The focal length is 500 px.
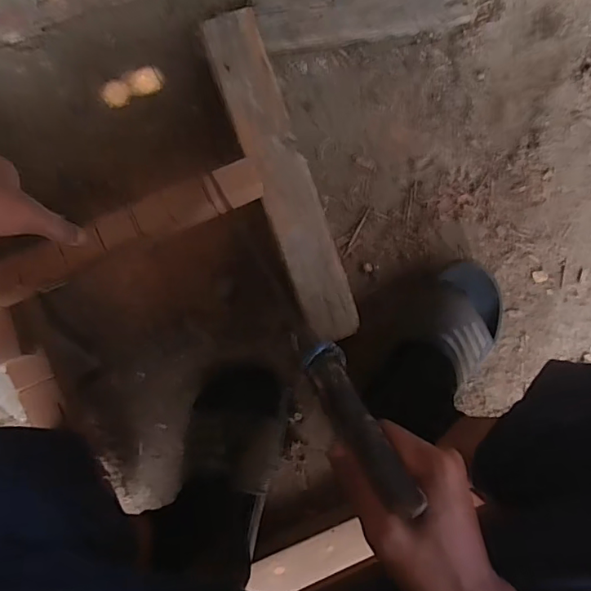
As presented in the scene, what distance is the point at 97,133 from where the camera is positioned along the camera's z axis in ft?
1.997

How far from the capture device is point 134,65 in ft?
2.016

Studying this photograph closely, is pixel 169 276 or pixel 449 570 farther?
pixel 169 276

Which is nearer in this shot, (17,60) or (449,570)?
(449,570)

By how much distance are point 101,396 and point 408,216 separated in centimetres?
42.1

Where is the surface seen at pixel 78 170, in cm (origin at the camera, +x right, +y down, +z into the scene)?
(-25.4, -14.8, 60.3)

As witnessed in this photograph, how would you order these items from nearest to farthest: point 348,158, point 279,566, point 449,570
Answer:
point 449,570
point 279,566
point 348,158

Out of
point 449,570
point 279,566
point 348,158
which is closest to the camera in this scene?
point 449,570

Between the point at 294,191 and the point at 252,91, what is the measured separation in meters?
0.109

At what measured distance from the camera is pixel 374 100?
0.627 m

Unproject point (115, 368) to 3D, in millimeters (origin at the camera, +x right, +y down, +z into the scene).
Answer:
(-206, 83, 587)

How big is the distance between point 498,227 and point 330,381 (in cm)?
40.6

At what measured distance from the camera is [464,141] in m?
0.627

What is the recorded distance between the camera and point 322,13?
23.57 inches

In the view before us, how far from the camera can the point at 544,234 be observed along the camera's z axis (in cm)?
62.8

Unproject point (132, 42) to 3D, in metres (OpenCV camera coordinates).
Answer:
(-0.195, -0.305, 0.611)

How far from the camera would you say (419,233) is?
61.3 cm

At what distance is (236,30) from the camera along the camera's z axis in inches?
19.50

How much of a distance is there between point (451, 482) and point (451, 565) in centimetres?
4.3

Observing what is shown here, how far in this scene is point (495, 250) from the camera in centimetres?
62.0

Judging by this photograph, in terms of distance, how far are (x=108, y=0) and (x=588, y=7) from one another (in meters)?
0.607

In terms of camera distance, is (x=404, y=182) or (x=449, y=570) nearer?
(x=449, y=570)

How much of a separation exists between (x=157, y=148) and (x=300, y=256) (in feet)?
0.843
